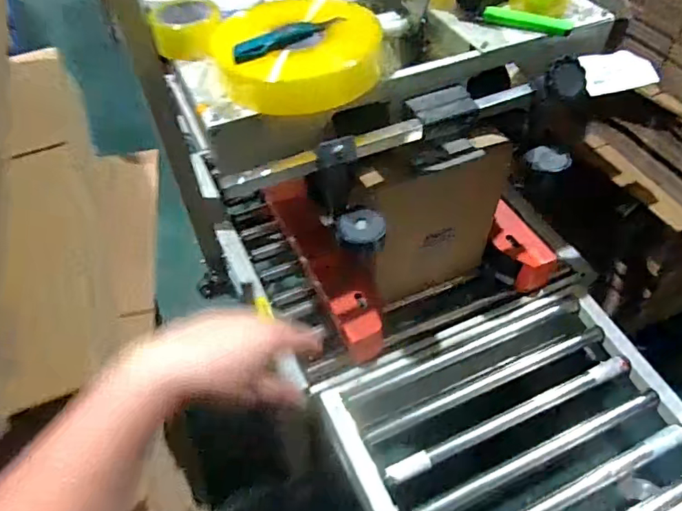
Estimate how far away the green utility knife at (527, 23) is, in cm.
82.4
